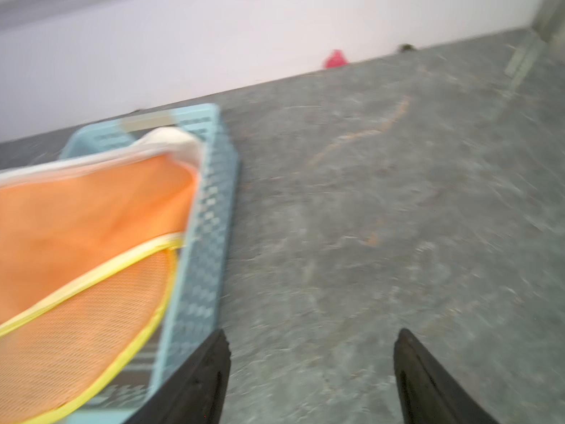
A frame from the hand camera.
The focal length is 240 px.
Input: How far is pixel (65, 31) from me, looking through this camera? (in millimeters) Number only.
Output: 386
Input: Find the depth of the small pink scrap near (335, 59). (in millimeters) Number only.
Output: 398
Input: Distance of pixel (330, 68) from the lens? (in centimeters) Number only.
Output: 41.0
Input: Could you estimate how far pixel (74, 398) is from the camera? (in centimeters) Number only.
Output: 19.7
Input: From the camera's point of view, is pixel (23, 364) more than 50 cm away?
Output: No
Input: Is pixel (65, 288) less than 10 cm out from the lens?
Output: No
